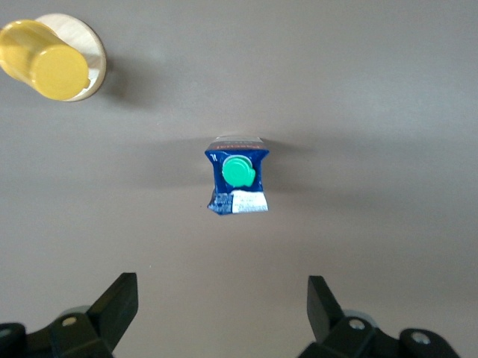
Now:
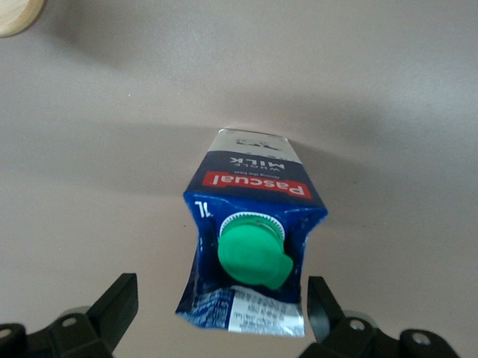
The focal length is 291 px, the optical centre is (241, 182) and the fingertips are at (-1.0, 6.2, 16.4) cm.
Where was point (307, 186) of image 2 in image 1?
[262, 147]
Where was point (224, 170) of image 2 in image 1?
[221, 144]
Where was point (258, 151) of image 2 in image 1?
[238, 139]
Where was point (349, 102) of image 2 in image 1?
[293, 110]
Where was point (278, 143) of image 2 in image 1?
[251, 137]
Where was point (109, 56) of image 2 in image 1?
[144, 102]
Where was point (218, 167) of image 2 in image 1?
[218, 144]
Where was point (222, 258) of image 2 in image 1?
[225, 176]
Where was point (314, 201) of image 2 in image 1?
[263, 148]
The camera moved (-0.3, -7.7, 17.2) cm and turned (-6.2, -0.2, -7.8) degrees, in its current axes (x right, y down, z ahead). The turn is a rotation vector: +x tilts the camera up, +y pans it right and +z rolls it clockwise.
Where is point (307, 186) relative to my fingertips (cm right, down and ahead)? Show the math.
Same point in image 1: (262, 147)
Lens distortion: small
Corrected for the turn = (262, 147) rotated by (6.2, 0.2, 7.8) degrees = (270, 118)
Parallax in y = 118 - 186 = -68 px
Pixels from centre = 118 - 182 = -64 px
Depth = (focal length * move down - pixels from centre * move ahead) / parallax = (291 * (-7.7) - (-64) * 17.2) / (-68) = (-2240.7 - (-1100.8)) / (-68) = -1139.9 / (-68) = 16.8 cm
Right of the camera = (x - centre x) * depth / focal length = (307 - 241) * 16.8 / 291 = 3.8 cm
Down from the camera = (y - centre y) * depth / focal length = (186 - 182) * 16.8 / 291 = 0.2 cm
Offset = (right, down, depth) - fingertips = (3.8, 0.2, 16.8) - (-1.0, 6.2, 16.4) = (4.8, -6.0, 0.4) cm
Is that point where the fingertips would close? no
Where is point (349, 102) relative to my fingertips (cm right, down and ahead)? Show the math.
Same point in image 1: (293, 110)
Lens distortion: small
Corrected for the turn = (293, 110) rotated by (6.2, 0.2, 7.8) degrees = (308, 84)
Parallax in x = 308 - 349 = -41 px
Pixels from centre = 308 - 241 = 67 px
Depth = (focal length * move right - pixels from centre * move ahead) / parallax = (291 * (-0.3) - 67 * 17.2) / (-41) = (-87.3 - 1152.4) / (-41) = -1239.7 / (-41) = 30.2 cm
Right of the camera: about 11.4 cm
Down from the camera: about -8.4 cm
Offset = (right, down, depth) - fingertips = (11.4, -8.4, 30.2) - (-1.0, 6.2, 16.4) = (12.4, -14.6, 13.8) cm
Is that point where the fingertips would close? no
